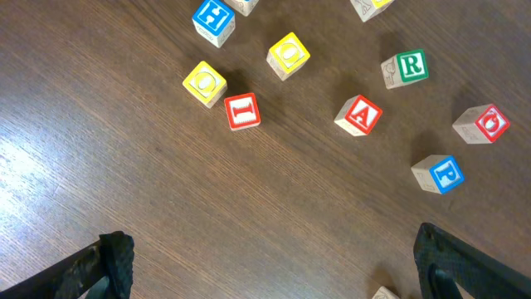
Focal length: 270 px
> Estimate how much forward motion is left before the fingertips draw level with the cube at (479,125).
It's 7.5 inches.
> How far do the fingertips need to slide left or right to match up with the cube at (479,125)?
8.8 inches to the right, approximately.
